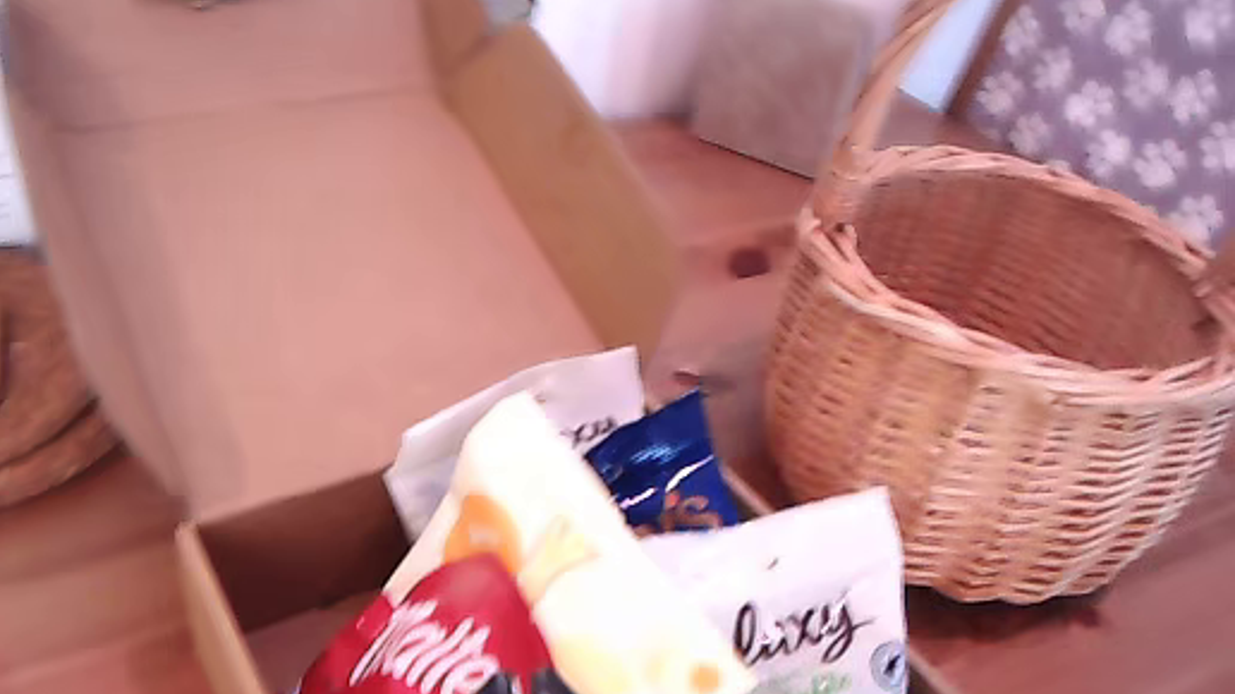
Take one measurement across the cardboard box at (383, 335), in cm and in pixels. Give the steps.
True span: about 22.7 cm
Edges: (128, 438), (659, 226)
Apparent span = sqrt((659 - 128)^2 + (438 - 226)^2) = 572 px
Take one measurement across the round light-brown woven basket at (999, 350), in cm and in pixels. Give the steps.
True span: about 17.9 cm
Edges: (800, 242), (1193, 242)
Apparent span = 1193 - 800 = 393 px
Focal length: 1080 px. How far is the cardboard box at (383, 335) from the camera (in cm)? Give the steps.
Depth = focal length * true span / apparent span = 1080 * 22.7 / 572 = 42.9 cm
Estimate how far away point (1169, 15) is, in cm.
75.7
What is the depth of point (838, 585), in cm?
33.9
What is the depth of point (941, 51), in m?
0.924
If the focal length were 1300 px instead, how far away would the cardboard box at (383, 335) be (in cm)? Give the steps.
Depth = focal length * true span / apparent span = 1300 * 22.7 / 572 = 51.6 cm
